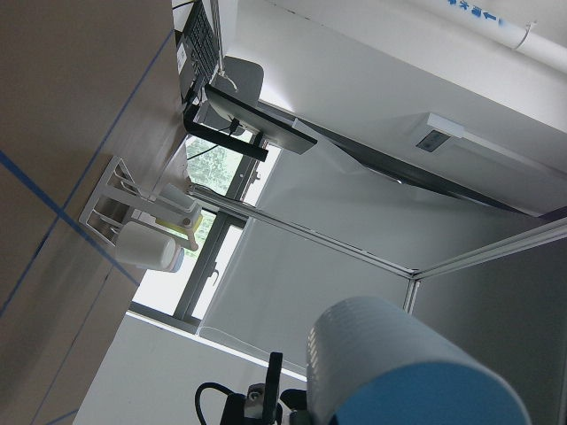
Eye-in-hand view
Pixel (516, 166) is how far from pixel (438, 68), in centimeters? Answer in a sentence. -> Going straight from pixel (438, 68) to pixel (516, 166) covers 91.7 centimeters.
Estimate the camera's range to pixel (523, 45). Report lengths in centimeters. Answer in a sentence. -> Pixel (523, 45) appears at a camera distance of 226.8 centimeters.
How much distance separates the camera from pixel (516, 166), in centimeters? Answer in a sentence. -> The camera is separated from pixel (516, 166) by 268.4 centimeters.
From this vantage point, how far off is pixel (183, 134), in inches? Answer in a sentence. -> Pixel (183, 134) sits 44.8 inches from the camera.
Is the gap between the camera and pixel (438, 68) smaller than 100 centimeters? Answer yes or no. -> no
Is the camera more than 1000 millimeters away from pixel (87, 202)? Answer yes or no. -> no
